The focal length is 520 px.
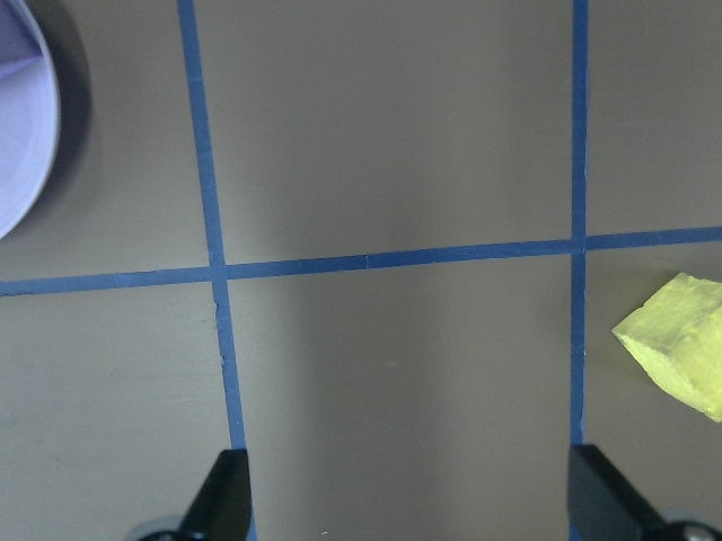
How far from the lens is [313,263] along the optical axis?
0.342 meters

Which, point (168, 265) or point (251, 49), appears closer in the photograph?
point (251, 49)

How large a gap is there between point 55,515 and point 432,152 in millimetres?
364

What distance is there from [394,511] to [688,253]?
27.3cm

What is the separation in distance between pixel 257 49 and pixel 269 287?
149mm

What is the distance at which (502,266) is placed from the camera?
1.143 ft

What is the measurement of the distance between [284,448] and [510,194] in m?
0.232

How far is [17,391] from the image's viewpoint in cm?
35.0

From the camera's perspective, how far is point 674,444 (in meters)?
0.377

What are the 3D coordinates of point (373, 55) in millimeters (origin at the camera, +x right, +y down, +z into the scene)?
(4, -131, 321)

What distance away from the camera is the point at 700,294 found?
0.322 metres

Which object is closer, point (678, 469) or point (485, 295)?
point (485, 295)

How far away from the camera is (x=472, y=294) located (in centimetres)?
35.1

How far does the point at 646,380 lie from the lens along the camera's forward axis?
0.367 metres

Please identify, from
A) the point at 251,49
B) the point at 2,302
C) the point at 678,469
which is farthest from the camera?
the point at 678,469

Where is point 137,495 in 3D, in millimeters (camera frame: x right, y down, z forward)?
(-162, 161, 366)

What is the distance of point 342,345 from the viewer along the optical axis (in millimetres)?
353

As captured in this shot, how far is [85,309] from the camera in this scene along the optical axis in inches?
13.45

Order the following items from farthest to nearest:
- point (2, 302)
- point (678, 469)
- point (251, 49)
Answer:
point (678, 469) > point (2, 302) > point (251, 49)

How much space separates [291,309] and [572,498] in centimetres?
23.4

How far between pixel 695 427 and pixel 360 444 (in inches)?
9.54

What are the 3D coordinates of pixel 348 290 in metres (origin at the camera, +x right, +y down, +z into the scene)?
(-0.013, 0.015, 0.347)

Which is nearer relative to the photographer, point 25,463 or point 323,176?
point 323,176
